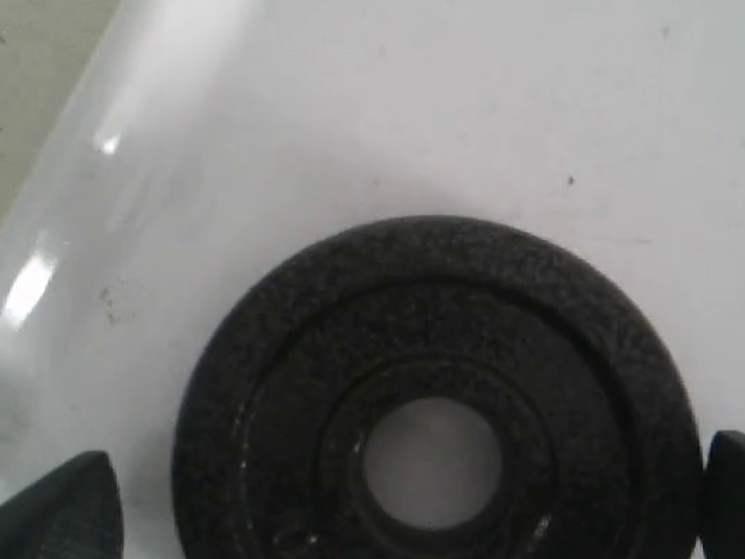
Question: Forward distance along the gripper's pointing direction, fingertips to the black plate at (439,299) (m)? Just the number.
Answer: 0.014

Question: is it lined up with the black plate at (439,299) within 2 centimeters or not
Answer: no

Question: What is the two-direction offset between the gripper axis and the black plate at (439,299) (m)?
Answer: right: 0.006 and up: 0.030

